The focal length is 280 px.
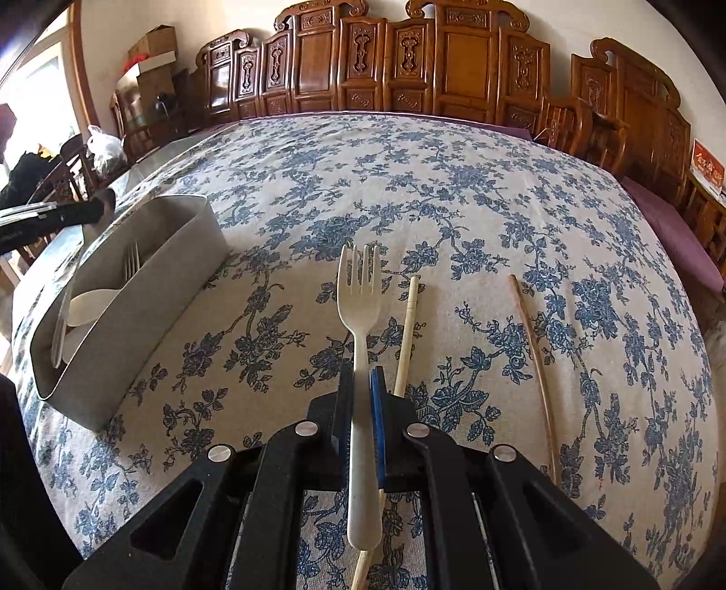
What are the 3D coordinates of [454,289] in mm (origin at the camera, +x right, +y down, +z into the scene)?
(64, -11, 184)

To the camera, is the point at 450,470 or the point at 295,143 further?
the point at 295,143

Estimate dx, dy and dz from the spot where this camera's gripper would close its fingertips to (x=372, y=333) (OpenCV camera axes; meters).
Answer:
(0.006, -0.020, 0.037)

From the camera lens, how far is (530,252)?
207 millimetres

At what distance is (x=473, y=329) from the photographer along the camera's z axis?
0.163 meters

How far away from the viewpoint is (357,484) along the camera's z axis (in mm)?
86

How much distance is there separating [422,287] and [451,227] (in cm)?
8.1

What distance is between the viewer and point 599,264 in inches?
7.64

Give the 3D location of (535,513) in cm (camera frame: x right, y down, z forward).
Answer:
(4.5, 5.3, 4.7)

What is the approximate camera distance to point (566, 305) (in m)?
0.167

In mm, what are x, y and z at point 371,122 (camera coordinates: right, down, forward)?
(21, -381, 489)

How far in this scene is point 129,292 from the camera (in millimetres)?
135

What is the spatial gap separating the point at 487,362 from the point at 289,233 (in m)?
0.190

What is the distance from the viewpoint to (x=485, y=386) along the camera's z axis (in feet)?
0.456

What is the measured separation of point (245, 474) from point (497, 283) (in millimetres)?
190

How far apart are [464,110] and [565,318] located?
3.714 feet

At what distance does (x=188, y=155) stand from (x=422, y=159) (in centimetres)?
54.5

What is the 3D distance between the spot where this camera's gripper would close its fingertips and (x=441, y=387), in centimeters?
4.4

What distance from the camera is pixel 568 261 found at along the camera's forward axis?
0.198 metres

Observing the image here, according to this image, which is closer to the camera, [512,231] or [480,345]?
[480,345]

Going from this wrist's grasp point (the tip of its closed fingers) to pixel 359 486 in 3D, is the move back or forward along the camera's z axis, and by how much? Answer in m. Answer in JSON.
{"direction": "back", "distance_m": 0.044}

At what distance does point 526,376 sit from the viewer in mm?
139

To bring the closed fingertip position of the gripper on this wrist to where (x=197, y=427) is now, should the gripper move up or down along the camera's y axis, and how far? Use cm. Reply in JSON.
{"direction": "down", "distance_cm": 3.4}

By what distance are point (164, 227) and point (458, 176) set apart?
34.2 cm

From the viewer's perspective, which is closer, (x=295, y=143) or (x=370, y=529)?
(x=370, y=529)

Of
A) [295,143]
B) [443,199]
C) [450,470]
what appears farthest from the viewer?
[295,143]

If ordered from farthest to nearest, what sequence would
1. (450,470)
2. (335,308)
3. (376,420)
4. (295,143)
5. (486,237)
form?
1. (295,143)
2. (486,237)
3. (335,308)
4. (376,420)
5. (450,470)
